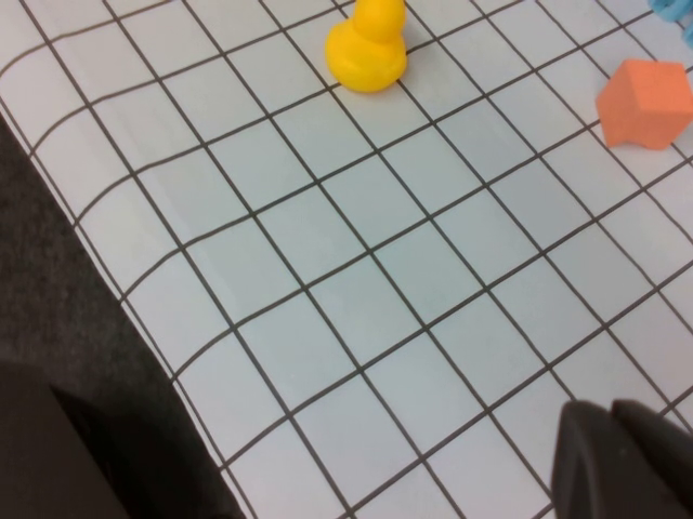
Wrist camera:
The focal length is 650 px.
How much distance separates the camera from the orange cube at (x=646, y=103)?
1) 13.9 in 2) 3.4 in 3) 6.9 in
1) 13.9 in

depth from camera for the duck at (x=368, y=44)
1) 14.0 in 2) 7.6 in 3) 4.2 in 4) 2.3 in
1) 14.0 in

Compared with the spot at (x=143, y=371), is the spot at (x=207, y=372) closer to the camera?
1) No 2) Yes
2) Yes

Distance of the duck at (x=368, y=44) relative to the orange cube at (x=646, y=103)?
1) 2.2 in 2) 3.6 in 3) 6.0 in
3) 6.0 in

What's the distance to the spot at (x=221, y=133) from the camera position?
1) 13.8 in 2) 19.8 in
1) 13.8 in

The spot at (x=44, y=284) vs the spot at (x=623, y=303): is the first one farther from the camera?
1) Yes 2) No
1) Yes

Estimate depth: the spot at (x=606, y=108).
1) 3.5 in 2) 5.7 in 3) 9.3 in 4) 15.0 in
4) 15.0 in

